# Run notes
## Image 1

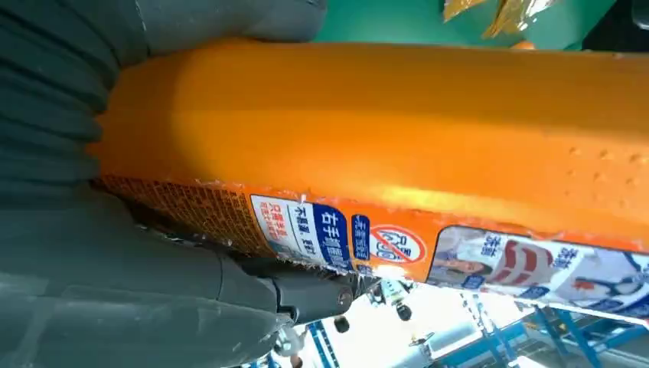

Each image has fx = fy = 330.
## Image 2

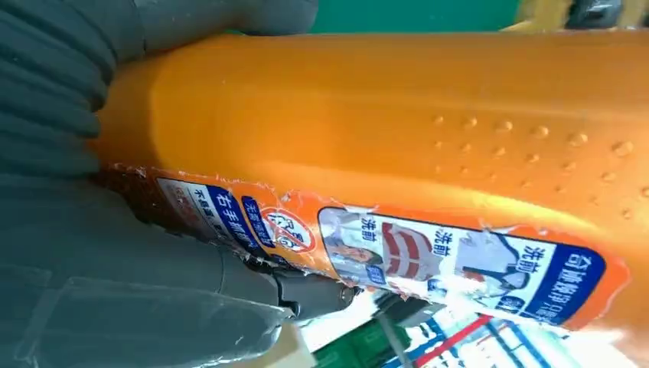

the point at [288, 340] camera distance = 63cm
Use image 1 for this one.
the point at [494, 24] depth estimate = 53cm
